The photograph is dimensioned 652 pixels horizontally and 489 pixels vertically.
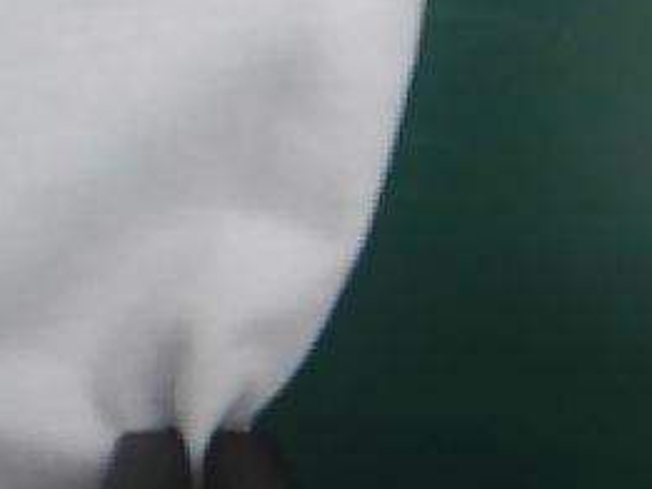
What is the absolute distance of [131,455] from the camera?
0.111 meters

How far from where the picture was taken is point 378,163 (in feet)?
0.370

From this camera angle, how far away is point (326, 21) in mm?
111

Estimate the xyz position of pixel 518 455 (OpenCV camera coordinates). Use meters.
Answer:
(0.017, 0.019, 0.118)

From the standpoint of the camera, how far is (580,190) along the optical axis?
0.111m

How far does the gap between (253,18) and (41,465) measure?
0.048 meters

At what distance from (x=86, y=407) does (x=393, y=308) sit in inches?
1.23

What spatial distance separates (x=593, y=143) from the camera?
0.110m

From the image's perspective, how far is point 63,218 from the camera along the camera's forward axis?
116 millimetres

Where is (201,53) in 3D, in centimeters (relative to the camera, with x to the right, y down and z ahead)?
(-1.1, -1.8, 11.3)

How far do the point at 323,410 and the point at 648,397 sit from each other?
0.029 m

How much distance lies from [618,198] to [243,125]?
0.033m

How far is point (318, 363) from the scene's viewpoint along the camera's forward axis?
118 millimetres

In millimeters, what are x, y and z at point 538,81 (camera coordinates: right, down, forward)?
(18, -14, 109)

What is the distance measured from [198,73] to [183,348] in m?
0.026

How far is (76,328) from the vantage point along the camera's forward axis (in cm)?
11.8

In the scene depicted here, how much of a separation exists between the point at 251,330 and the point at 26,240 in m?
0.023

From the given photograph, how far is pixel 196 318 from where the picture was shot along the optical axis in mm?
117
